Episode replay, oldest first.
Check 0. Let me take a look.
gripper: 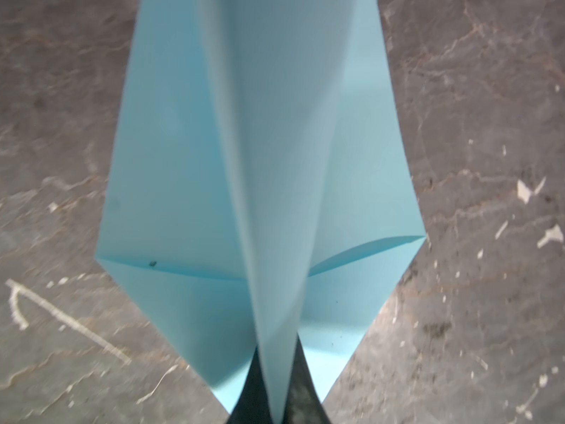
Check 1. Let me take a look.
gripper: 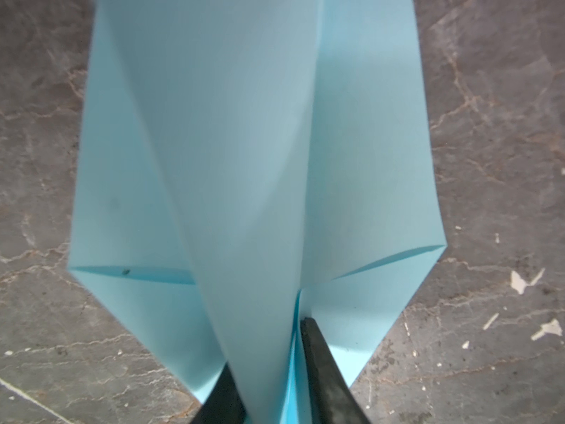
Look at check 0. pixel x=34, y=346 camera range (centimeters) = 12.5
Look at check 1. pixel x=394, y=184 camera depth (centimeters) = 8.1
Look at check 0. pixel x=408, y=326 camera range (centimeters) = 11.8
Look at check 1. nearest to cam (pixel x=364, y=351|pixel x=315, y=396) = pixel x=315, y=396
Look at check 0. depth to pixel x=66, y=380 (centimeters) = 12.9
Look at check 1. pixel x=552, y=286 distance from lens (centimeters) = 9.0
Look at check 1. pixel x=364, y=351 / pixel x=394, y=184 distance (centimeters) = 6.5
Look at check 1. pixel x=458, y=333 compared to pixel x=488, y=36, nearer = pixel x=488, y=36
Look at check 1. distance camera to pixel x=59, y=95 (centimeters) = 7.7
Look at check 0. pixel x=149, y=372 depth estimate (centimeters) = 12.7
